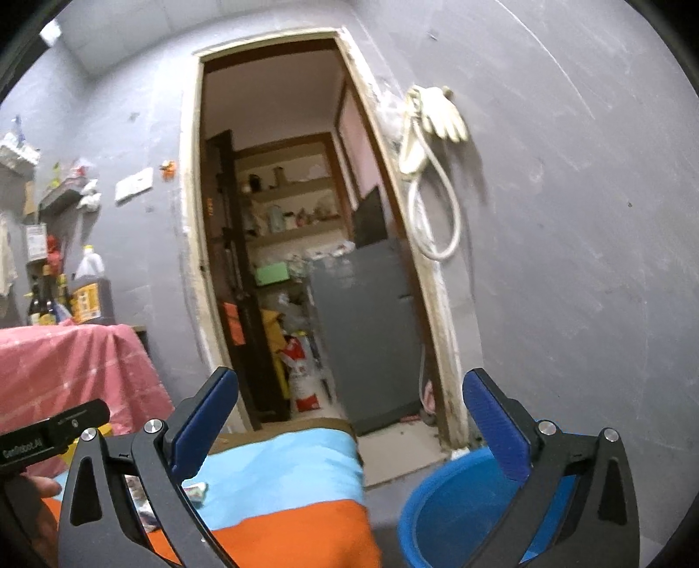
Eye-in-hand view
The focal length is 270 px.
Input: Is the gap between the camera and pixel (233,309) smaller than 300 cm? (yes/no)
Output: Yes
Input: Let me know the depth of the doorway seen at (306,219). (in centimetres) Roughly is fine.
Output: Approx. 209 cm
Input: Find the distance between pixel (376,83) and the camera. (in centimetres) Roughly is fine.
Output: Approx. 83 cm
